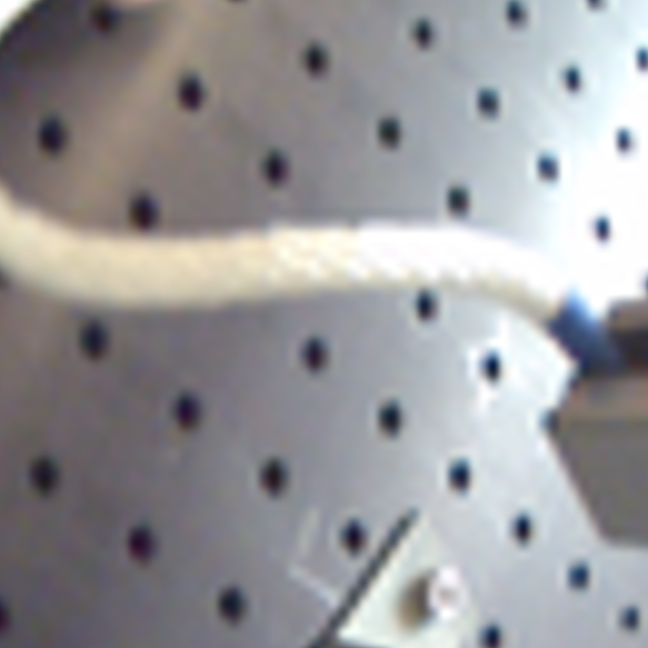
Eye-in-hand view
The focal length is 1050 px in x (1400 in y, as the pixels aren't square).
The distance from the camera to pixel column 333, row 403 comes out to 0.257 m.
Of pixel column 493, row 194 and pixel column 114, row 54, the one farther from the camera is pixel column 493, row 194.
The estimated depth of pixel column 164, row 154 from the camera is 0.238 m.
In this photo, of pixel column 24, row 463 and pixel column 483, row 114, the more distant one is pixel column 483, row 114.
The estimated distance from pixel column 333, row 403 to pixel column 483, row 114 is 0.085 m.
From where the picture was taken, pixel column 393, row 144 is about 0.287 m away.
